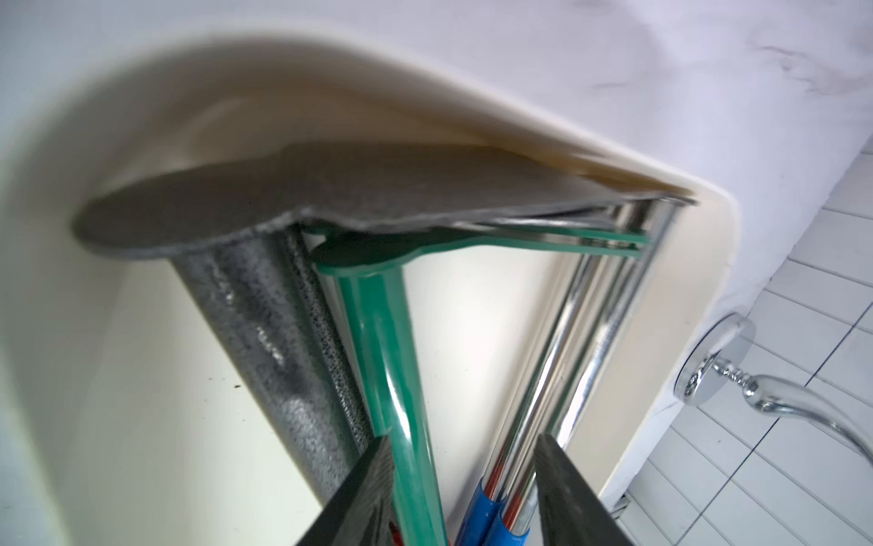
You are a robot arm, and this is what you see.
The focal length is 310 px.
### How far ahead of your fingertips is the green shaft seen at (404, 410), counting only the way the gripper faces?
2.8 cm

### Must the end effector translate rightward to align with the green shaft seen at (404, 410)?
no

